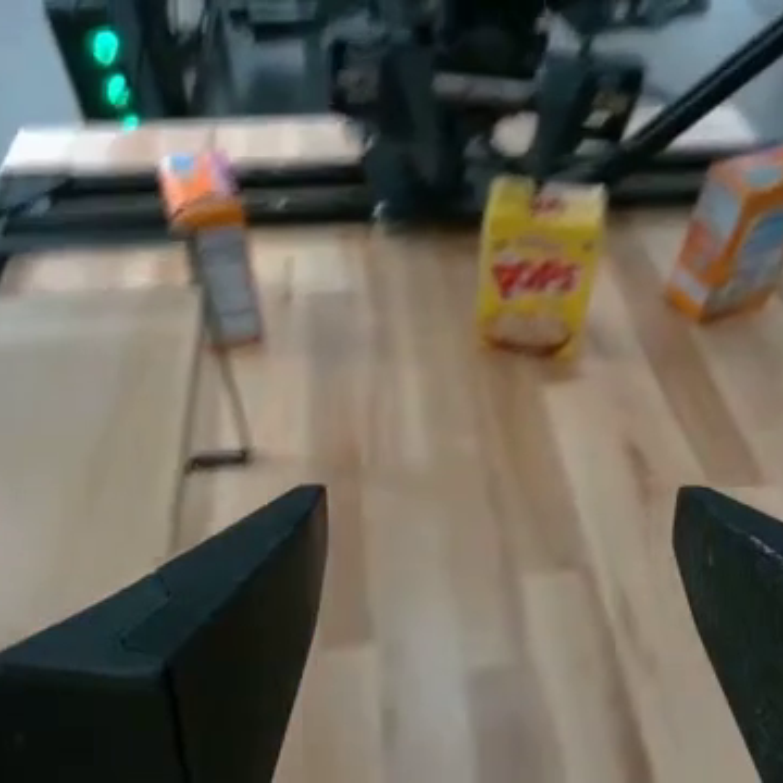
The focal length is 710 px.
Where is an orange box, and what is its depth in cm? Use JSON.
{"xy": [203, 203], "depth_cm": 43.5}
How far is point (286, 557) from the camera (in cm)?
8.5
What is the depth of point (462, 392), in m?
0.506
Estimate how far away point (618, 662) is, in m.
0.384
